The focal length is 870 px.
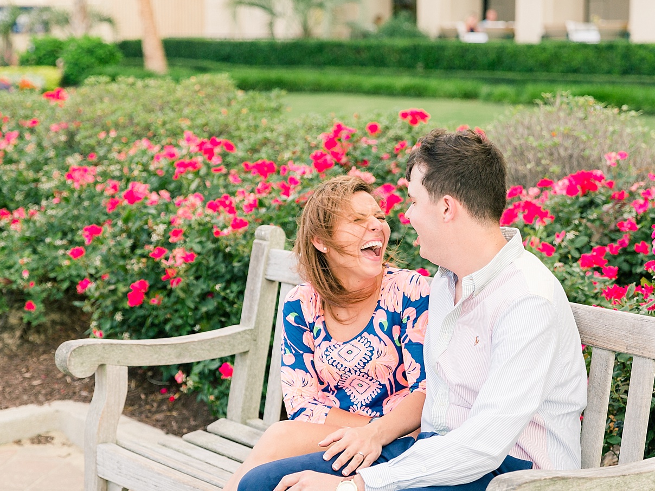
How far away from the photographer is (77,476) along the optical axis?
3.61 m

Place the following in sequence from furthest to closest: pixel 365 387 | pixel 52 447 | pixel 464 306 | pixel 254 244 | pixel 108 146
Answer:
pixel 108 146 > pixel 52 447 > pixel 254 244 > pixel 365 387 > pixel 464 306

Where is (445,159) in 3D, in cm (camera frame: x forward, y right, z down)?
(194, 26, -19)

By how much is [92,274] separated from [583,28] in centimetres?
1914

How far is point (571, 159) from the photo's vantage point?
175 inches

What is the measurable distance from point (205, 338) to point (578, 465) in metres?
1.31

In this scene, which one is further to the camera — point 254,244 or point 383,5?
point 383,5

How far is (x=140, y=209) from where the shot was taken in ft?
13.6

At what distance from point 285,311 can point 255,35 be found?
26.8 metres

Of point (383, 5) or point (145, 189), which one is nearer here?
point (145, 189)

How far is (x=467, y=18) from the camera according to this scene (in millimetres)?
24619

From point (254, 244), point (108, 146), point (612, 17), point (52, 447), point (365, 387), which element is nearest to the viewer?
point (365, 387)

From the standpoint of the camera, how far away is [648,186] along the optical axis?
148 inches

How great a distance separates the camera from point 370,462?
2.12m

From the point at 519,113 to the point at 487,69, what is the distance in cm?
1346

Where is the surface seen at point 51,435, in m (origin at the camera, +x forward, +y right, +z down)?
(4.00, -1.27, 0.87)

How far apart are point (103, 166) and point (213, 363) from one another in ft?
6.63

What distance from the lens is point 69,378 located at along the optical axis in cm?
436

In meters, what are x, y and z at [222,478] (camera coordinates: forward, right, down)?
(2.44, -0.30, 0.66)

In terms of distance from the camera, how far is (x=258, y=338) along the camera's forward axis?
2970mm

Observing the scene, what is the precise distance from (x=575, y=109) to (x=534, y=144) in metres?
1.04

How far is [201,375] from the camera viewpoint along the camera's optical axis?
149 inches
